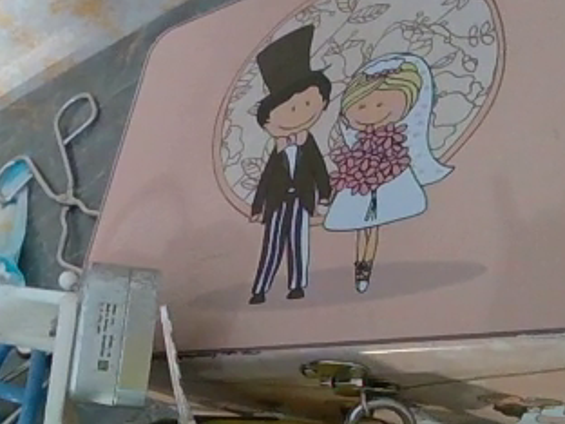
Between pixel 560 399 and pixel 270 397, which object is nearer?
pixel 560 399

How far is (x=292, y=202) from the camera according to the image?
0.248 meters

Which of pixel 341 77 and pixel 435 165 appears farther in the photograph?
pixel 341 77

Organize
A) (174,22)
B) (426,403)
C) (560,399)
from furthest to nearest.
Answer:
(174,22) > (426,403) > (560,399)

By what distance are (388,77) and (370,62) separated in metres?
0.013

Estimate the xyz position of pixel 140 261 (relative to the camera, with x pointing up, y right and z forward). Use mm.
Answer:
(-20, -57, 278)

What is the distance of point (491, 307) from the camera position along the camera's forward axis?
18.9 cm

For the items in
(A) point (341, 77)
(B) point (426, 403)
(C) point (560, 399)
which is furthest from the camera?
(A) point (341, 77)

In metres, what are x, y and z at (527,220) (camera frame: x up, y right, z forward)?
(-0.002, 0.066, 0.196)

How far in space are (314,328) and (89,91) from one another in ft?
1.290

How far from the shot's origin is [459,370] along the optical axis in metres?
0.205

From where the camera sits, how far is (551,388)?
0.209 meters

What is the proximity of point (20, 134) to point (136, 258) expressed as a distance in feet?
1.154

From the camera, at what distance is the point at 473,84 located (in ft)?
0.757

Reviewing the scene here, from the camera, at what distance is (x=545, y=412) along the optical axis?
0.765ft

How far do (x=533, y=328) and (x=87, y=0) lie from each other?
49.5 cm

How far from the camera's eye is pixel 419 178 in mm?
224

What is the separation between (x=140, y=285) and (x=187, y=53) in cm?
15.7

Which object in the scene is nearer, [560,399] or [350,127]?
[560,399]

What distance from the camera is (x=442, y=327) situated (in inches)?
7.63

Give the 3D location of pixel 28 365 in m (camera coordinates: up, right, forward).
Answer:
(-0.090, -0.149, 0.403)

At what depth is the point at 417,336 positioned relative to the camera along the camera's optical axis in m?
0.197

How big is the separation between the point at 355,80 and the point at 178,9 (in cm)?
31.4
